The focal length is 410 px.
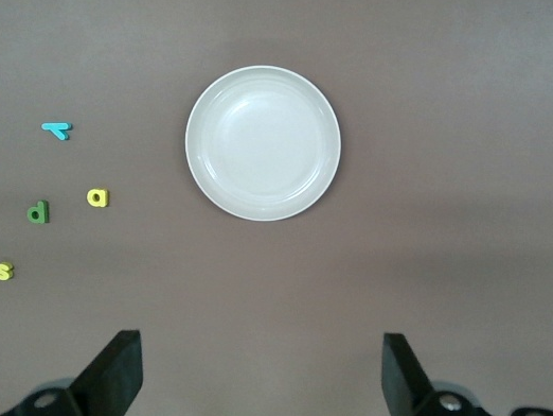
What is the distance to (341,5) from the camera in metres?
0.500

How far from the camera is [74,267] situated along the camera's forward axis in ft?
1.985

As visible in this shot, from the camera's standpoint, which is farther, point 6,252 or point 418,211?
point 6,252

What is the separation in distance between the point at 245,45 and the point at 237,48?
10 millimetres

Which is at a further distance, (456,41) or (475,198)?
(475,198)

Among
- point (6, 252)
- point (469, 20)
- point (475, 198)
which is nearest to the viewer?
point (469, 20)

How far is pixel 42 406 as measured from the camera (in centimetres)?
10.6

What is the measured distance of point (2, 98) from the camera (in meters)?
0.548

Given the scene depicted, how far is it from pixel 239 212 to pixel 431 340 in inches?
13.46

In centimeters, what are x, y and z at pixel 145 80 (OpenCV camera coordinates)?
(-17.0, -16.7, 53.4)

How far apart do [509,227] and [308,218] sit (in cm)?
28.0

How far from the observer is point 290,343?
0.618 metres

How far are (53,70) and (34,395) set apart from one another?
0.533 m

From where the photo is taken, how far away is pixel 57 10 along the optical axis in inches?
20.37

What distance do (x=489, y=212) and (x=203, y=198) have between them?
396mm

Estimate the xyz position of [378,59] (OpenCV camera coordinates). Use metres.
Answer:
(0.131, -0.190, 0.514)

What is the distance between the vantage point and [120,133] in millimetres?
553

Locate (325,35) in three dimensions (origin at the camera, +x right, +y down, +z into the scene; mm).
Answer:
(63, -219, 510)

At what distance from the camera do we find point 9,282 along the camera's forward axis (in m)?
0.616

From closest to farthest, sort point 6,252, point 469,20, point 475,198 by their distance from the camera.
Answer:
point 469,20 < point 475,198 < point 6,252

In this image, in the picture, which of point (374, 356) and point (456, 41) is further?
point (374, 356)

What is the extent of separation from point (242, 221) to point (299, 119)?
0.527ft

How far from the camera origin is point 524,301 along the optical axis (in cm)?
58.3
